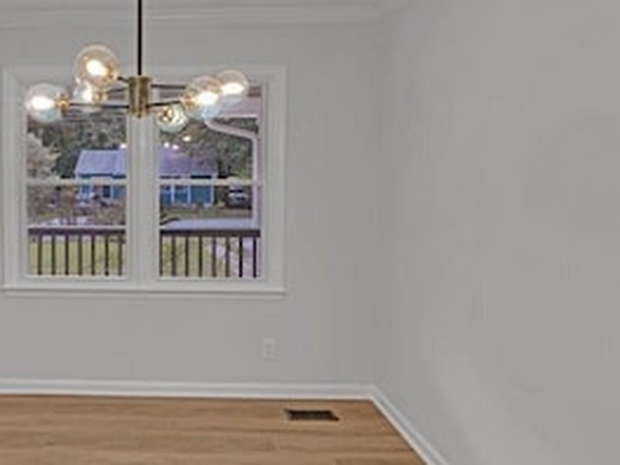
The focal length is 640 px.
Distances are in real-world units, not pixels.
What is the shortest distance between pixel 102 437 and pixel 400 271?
2019 millimetres

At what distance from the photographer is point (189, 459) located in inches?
135

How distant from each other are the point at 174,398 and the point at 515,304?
2.36 m

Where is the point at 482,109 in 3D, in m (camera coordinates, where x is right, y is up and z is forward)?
(0.72, 0.56, 3.06)

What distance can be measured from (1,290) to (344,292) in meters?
2.32

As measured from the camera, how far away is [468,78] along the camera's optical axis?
10.4 feet

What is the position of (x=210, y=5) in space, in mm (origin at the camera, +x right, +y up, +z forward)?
(-639, 1447, 3932)

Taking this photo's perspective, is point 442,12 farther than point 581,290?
Yes

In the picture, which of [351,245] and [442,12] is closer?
[442,12]

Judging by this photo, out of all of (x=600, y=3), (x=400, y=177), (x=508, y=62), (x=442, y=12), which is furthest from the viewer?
(x=400, y=177)

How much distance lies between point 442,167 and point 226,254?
5.34 ft

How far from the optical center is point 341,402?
177 inches

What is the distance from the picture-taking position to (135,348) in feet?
14.0

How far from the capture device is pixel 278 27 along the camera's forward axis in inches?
165

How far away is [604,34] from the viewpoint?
7.47ft

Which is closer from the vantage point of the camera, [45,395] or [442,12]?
[442,12]

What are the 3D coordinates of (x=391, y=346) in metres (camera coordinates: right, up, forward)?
(0.45, -0.69, 4.30)

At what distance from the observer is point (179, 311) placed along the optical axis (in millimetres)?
4292

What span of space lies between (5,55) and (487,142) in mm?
2940

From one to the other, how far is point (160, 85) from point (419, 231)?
1.84 metres

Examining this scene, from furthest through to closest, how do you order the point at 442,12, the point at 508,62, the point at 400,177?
the point at 400,177
the point at 442,12
the point at 508,62

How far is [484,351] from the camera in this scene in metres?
3.13

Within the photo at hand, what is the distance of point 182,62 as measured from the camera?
4.08 m
